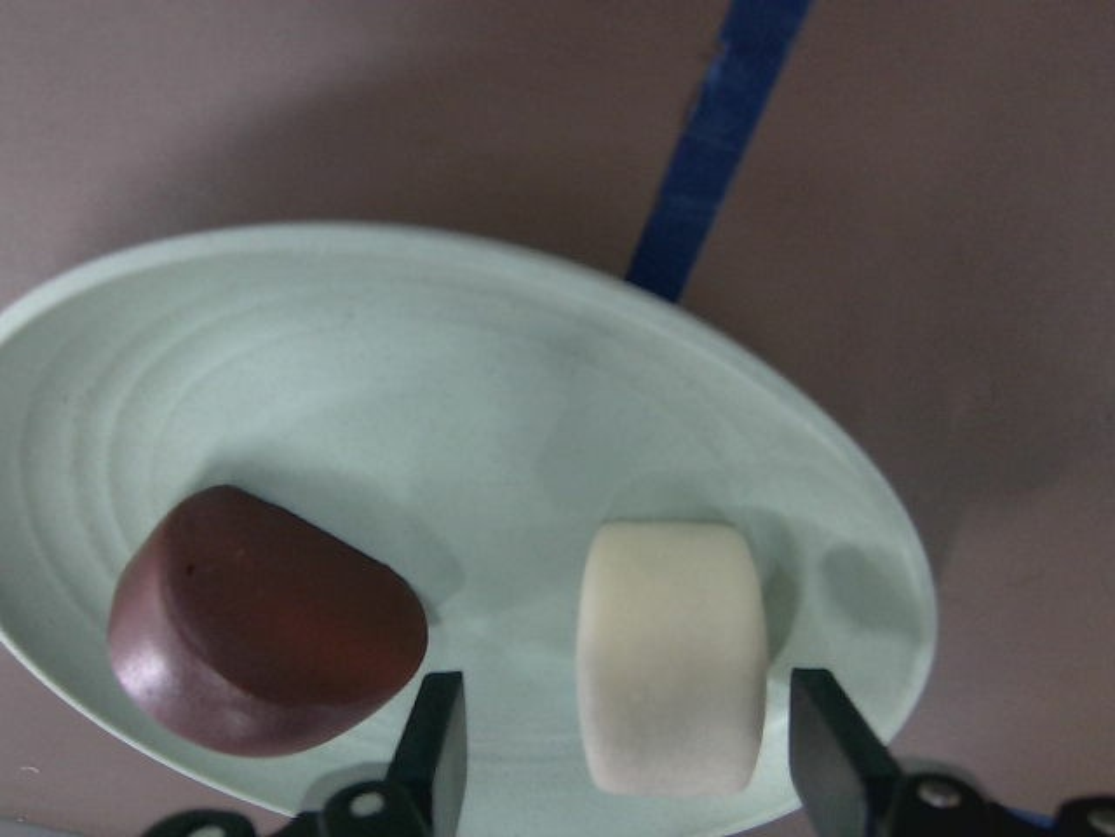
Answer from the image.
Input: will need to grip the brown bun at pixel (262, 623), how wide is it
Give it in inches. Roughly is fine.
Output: 2 inches
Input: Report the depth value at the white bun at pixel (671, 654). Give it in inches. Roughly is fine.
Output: 6 inches
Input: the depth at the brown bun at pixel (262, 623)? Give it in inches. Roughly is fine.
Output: 6 inches
